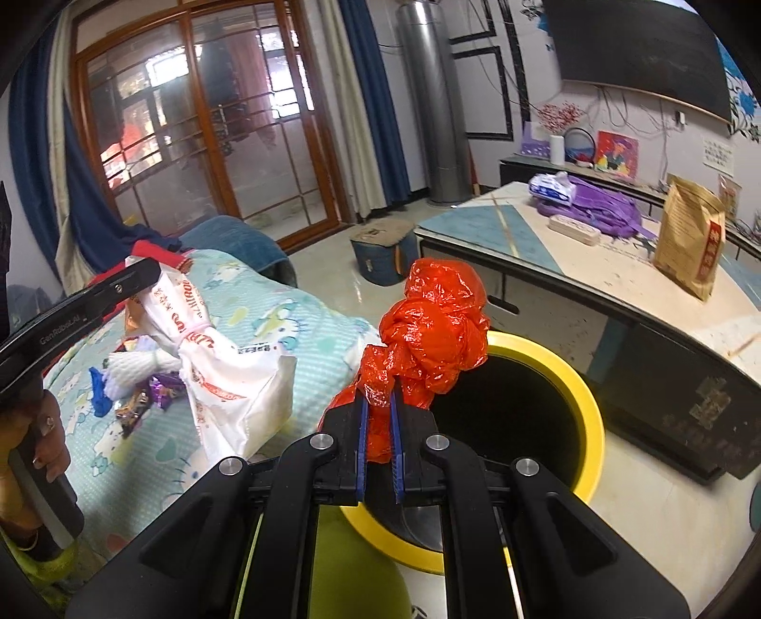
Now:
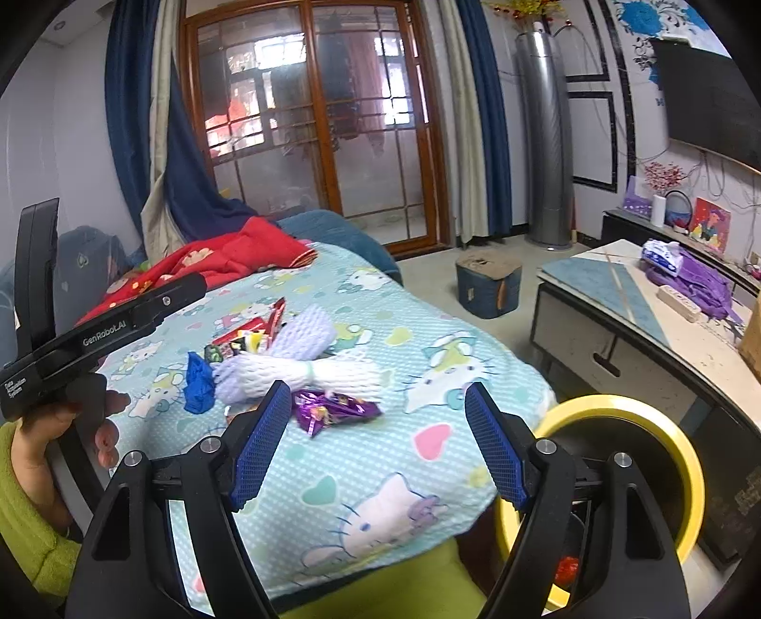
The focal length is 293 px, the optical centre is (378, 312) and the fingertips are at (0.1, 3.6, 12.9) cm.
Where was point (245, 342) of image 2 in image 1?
[126, 349]
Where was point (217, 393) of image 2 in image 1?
[106, 392]
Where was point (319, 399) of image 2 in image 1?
[164, 379]
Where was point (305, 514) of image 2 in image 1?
[158, 470]
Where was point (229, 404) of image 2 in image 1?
[116, 399]
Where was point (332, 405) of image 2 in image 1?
[172, 381]
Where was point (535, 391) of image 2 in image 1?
[345, 339]
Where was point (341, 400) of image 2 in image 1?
[178, 376]
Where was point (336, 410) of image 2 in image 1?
[175, 384]
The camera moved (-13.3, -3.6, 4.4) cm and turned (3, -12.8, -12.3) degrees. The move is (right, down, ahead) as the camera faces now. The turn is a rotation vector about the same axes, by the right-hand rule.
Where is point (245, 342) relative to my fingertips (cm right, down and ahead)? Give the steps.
Match in image 1: (126, 349)
Lens distortion: too large to triangulate
Depth ≈ 33.3 cm
Right of the camera ≈ -16.3 cm
Down from the camera ≈ 3.7 cm
From the fingertips = (right, down, depth) - fingertips = (-16.3, 3.7, 33.3) - (0.1, 3.6, 12.9) = (-16.4, 0.1, 20.4) cm
Would closing now pinch that exact spot? no
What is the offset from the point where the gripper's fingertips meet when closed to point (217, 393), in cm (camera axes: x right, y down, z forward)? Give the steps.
Match in image 1: (106, 392)
Lens distortion: too large to triangulate
Depth ≈ 25.9 cm
Right of the camera ≈ -16.4 cm
Down from the camera ≈ 8.2 cm
From the fingertips = (right, down, depth) - fingertips = (-16.4, 8.2, 25.9) - (0.1, 3.6, 12.9) = (-16.5, 4.6, 13.0) cm
Would closing now pinch that exact spot? no
